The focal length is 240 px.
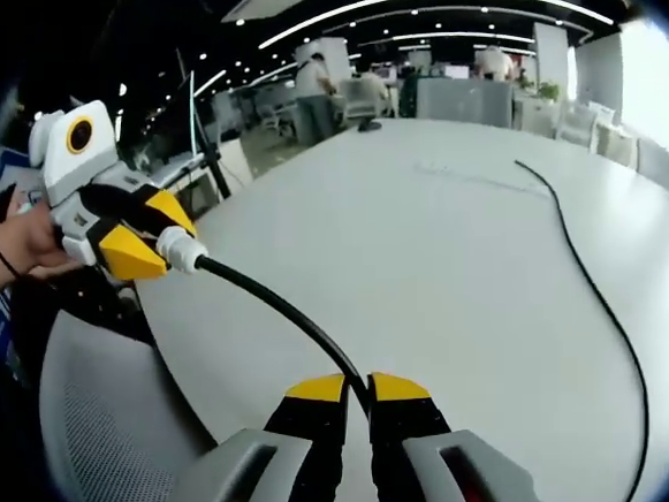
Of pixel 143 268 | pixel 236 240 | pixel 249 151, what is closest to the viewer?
pixel 143 268

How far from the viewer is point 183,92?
45.5 centimetres

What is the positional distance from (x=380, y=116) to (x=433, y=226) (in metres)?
2.842

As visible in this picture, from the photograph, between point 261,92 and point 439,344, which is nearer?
point 439,344

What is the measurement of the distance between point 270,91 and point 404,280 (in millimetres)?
5603

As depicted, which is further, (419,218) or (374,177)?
(374,177)

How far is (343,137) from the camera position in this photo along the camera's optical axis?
86.9 cm

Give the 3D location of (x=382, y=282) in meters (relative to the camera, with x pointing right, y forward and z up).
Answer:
(0.056, 0.275, -0.036)

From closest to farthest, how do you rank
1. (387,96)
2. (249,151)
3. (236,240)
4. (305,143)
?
1. (236,240)
2. (387,96)
3. (305,143)
4. (249,151)

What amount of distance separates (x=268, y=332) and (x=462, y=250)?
256 mm

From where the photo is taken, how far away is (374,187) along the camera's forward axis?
469 millimetres

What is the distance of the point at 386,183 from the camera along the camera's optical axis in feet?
1.547

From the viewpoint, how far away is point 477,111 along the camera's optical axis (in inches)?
30.73

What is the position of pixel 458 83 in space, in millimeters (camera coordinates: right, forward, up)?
(526, 774, 739)

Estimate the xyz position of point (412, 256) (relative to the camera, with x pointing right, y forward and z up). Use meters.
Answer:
(0.098, 0.296, -0.006)

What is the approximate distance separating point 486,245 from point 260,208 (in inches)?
17.39

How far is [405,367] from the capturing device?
190mm

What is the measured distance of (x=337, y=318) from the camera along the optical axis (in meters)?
0.251

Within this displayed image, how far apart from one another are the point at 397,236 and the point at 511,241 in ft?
0.545

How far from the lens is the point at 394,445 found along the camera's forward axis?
0.051 meters

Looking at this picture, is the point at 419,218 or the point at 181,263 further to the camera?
the point at 419,218

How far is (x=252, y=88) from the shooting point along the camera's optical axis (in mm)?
4271

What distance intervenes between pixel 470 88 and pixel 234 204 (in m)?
1.026
